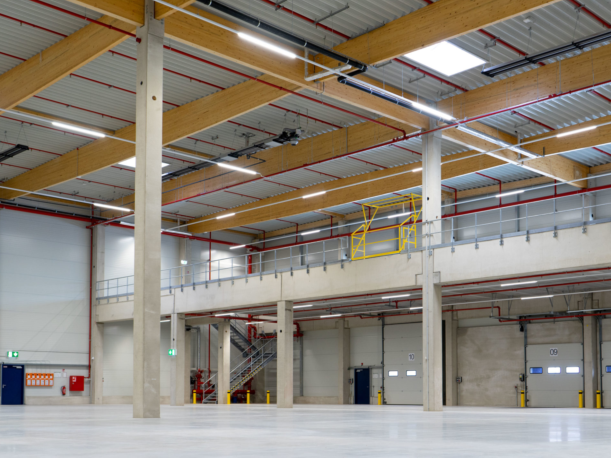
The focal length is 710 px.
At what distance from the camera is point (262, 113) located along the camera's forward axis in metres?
32.7

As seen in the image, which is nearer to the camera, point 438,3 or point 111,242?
point 438,3

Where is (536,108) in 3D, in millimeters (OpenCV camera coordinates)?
(10440, -5433, 31689)

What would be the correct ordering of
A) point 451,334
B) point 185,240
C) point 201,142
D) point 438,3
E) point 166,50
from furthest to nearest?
point 185,240, point 451,334, point 201,142, point 166,50, point 438,3

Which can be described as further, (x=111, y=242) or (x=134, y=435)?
(x=111, y=242)

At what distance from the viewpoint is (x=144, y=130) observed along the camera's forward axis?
73.2 ft

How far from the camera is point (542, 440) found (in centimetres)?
1130

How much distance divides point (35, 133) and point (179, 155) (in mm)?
7283

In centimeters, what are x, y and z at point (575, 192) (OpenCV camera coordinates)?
(1541, -209, 3992)

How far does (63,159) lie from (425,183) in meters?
20.5

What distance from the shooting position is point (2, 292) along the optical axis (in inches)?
1744

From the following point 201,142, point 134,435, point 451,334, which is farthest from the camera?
point 451,334

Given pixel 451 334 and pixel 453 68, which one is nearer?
pixel 453 68

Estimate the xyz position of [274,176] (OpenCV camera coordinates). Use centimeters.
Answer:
(-176, -305, 4104)

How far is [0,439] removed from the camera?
40.0ft

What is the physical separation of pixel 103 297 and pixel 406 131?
24.9 m

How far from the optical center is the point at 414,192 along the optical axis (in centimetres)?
4413

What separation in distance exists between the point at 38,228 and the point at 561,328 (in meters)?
33.0

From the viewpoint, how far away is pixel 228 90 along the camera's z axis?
2976 centimetres

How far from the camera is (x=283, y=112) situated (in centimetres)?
3259

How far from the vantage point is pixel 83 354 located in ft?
156

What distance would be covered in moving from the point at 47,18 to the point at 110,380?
29.7 m

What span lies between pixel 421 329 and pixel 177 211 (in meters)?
19.0
